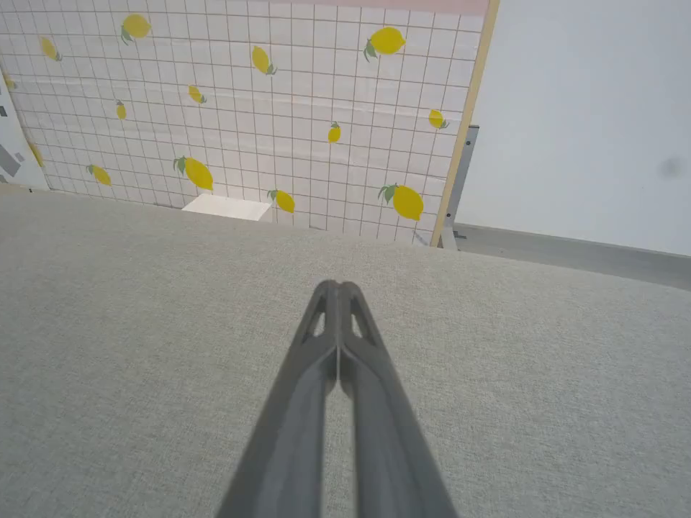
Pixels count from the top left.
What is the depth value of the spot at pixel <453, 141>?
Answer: Approx. 0.754 m.
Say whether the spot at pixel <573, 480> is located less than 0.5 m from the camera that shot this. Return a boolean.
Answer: True
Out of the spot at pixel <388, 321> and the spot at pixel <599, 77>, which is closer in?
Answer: The spot at pixel <388, 321>.
